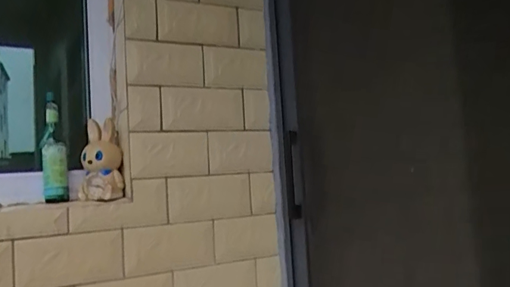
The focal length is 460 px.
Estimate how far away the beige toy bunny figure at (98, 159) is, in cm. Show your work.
Opposite edges: (106, 118), (106, 201)
Physical span ≈ 18.0 cm
Apparent span = 201 - 118 = 83 px
Distance = focal length · physical span / apparent span = 460 · 18.0 / 83 = 99.8 cm
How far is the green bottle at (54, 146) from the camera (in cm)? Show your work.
Opposite edges: (48, 91), (57, 202)
Physical span ≈ 23.7 cm
Apparent span = √((57 - 48)² + (202 - 91)²) = 111 px
Distance = focal length · physical span / apparent span = 460 · 23.7 / 111 = 98.2 cm
